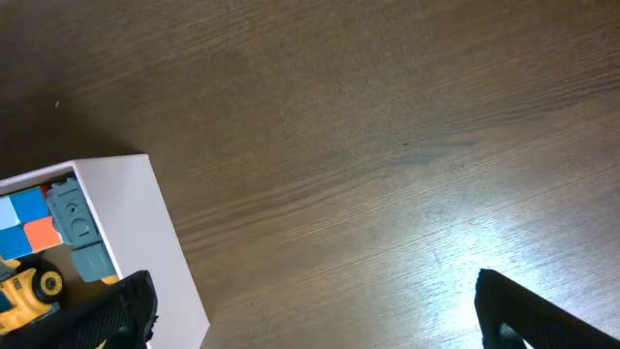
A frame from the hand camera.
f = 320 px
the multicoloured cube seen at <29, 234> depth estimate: 0.253 meters
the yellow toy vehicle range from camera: 0.273 meters
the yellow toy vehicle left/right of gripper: Left
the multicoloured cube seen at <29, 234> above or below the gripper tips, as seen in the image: Above
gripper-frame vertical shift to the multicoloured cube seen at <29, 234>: Down: 0.079 meters
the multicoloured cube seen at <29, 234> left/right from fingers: Left: 0.226 meters
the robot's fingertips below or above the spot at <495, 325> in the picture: Above
